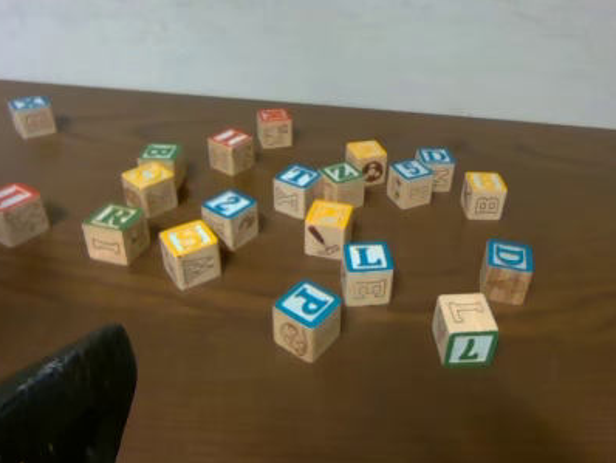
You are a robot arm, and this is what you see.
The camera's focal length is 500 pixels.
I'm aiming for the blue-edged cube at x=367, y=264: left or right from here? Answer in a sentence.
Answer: The side of the gripper that the blue-edged cube at x=367, y=264 is on is the left.
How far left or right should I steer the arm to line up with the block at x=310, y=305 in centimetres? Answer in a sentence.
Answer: The side offset from the fingertips to the block at x=310, y=305 works out to 4.2 cm left.
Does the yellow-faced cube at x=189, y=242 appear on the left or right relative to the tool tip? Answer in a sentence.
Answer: In the photo, the yellow-faced cube at x=189, y=242 is found to the left of the gripper.
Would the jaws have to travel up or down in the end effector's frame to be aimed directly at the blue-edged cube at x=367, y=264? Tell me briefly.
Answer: It's down in the gripper's frame.
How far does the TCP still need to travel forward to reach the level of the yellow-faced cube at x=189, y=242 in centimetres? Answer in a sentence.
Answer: For the fingertips to be even with the yellow-faced cube at x=189, y=242, the arm must advance 21.2 cm.
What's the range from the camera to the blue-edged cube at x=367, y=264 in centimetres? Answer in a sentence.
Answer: Seen from the camera, the blue-edged cube at x=367, y=264 lies at a depth of 32.3 cm.
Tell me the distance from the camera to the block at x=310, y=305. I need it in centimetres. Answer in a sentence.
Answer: In camera coordinates, the block at x=310, y=305 has a depth of 28.6 cm.
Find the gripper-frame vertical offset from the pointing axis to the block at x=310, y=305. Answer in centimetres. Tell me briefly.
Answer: It's 10.9 cm down.
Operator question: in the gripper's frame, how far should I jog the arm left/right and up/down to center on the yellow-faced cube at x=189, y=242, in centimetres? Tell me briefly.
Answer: You'd move 12.8 cm left and 9.9 cm down.
